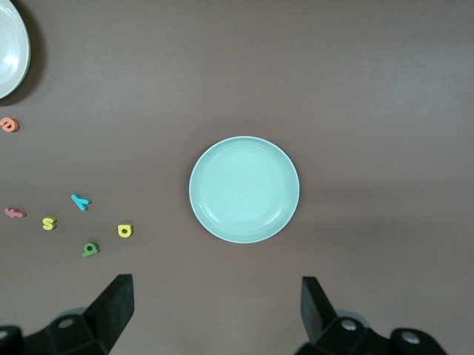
[request] Give me the width of the blue plate, please. [metres] A rough figure will do. Answer in JSON.
[reply] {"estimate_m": 0.20}
